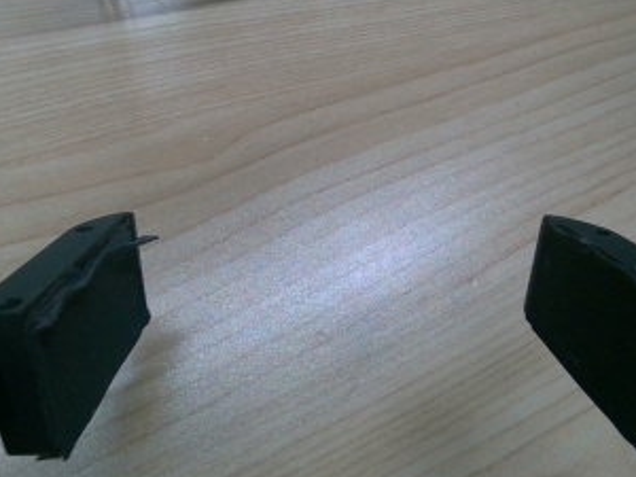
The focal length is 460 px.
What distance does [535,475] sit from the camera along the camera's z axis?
11.4 centimetres

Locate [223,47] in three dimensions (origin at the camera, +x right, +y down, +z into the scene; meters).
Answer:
(-0.035, -0.070, 0.167)

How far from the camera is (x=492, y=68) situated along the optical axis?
0.619ft

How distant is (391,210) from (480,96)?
70 mm

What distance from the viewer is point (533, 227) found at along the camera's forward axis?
15.3cm

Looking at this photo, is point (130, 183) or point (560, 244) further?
point (130, 183)

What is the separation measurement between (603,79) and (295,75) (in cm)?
13.4

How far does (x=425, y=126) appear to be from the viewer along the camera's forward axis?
0.546 ft

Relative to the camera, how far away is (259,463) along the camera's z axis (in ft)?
0.343

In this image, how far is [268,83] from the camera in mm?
163

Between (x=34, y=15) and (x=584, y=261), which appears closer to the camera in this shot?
(x=584, y=261)

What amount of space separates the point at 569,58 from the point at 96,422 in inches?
8.80

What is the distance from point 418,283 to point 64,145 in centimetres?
11.3

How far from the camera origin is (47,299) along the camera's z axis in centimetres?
6.6

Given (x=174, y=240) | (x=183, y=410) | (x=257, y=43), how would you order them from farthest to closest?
(x=257, y=43)
(x=174, y=240)
(x=183, y=410)

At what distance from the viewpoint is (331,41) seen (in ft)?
0.588

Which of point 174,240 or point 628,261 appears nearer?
point 628,261

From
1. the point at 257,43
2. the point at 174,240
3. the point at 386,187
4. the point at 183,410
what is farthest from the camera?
the point at 257,43

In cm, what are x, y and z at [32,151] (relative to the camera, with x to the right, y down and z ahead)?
(-8.4, -2.6, 13.3)

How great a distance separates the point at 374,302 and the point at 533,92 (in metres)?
0.119

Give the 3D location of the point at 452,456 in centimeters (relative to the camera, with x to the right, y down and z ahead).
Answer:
(3.3, 5.4, 11.3)

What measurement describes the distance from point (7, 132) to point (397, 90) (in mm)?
131

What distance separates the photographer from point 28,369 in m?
0.062
